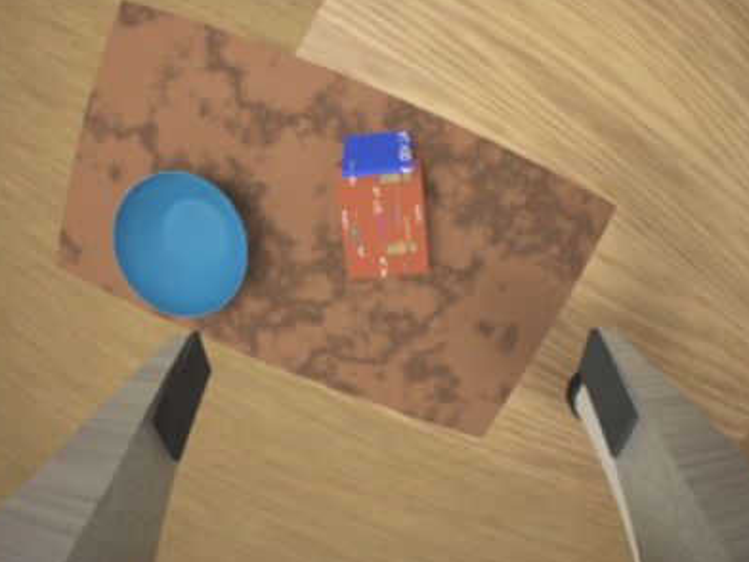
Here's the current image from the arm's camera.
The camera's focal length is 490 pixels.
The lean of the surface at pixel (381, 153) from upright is 22°.
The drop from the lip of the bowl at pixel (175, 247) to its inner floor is 0.051 m.
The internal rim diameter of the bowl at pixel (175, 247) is 0.150 m.
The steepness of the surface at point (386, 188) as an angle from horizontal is 0°.
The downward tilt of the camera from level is 69°.
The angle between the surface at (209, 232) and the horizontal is 0°.
